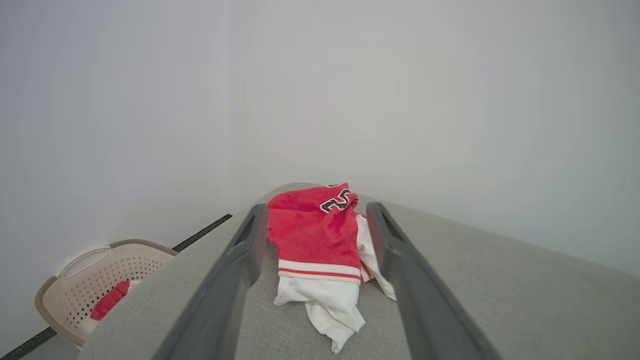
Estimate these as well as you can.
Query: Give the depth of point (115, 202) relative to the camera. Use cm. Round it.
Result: 62 cm.
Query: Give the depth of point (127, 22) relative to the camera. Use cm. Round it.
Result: 52 cm.
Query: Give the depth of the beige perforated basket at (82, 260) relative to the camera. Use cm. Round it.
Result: 57 cm.
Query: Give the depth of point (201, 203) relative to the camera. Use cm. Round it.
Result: 88 cm.
